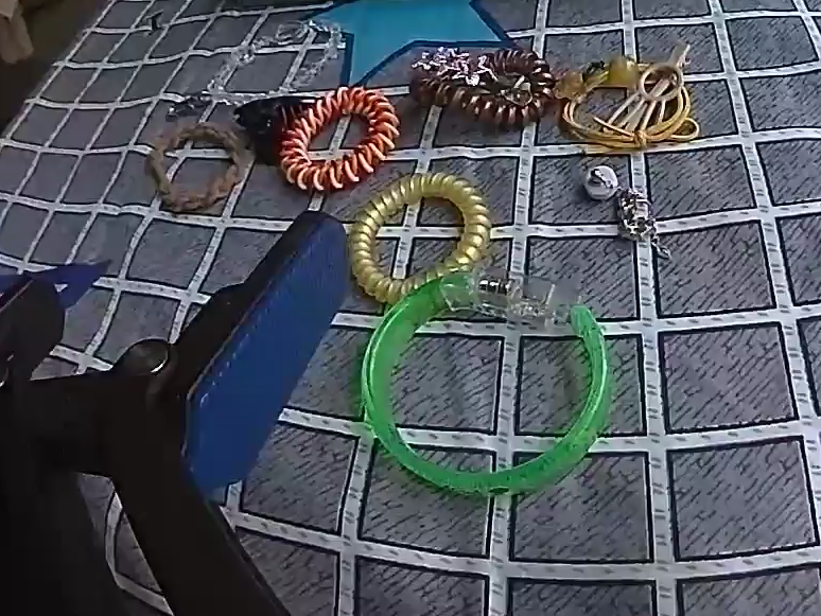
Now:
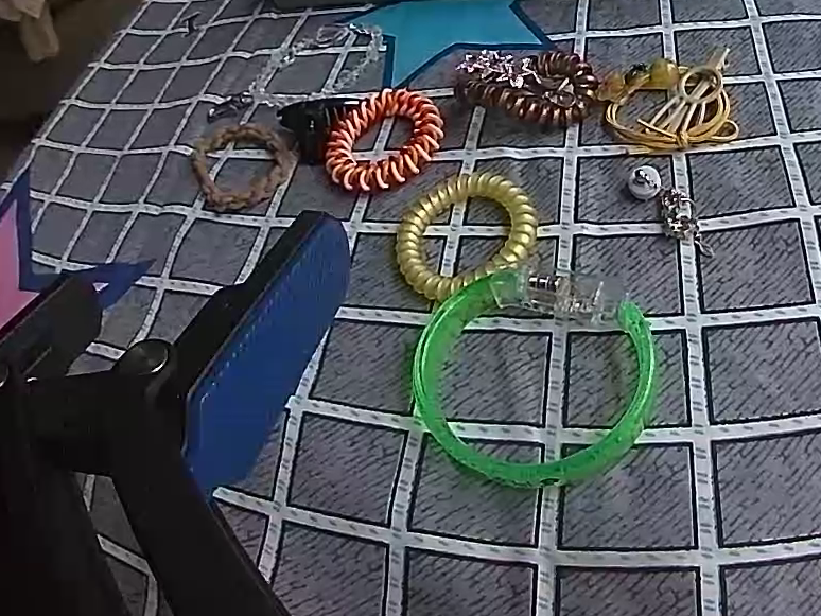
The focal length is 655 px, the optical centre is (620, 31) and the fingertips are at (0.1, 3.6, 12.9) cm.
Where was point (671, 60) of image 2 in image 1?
[631, 58]
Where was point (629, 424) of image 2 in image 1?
[582, 432]
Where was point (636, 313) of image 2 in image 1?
[589, 317]
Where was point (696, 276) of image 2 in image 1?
[652, 279]
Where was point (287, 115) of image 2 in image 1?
[244, 113]
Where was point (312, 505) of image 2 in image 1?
[263, 511]
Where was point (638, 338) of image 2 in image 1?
[591, 343]
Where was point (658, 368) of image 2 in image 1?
[612, 374]
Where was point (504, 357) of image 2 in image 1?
[455, 362]
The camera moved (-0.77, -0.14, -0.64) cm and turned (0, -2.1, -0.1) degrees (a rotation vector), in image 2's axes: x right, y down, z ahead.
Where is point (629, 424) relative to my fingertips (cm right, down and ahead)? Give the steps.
Match in image 1: (582, 432)
Lens distortion: too large to triangulate
Depth ≈ 15.7 cm
Right of the camera ≈ 0.3 cm
Down from the camera ≈ 10.8 cm
From the fingertips = (right, down, depth) - fingertips = (0.3, 10.8, 15.7) - (0.1, 3.6, 12.9) = (0.2, 7.2, 2.8) cm
Would the fingertips close on that exact spot? no
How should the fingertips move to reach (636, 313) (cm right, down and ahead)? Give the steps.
Match in image 1: (589, 317)
Lens distortion: too large to triangulate
Depth ≈ 18.5 cm
Right of the camera ≈ 0.5 cm
Down from the camera ≈ 8.5 cm
From the fingertips = (right, down, depth) - fingertips = (0.5, 8.5, 18.5) - (0.1, 3.6, 12.9) = (0.4, 4.9, 5.6) cm
Would the fingertips close on that exact spot? no
